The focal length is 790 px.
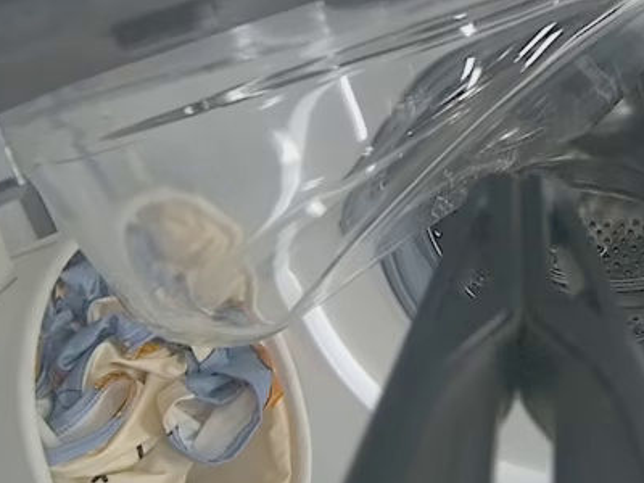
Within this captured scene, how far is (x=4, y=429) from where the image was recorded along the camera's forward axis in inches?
20.36

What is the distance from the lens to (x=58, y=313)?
60.8cm

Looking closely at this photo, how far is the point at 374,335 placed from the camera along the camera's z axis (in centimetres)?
68.6

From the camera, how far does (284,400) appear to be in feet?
2.37

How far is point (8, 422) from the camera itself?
20.25 inches

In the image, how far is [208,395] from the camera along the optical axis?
0.64 metres
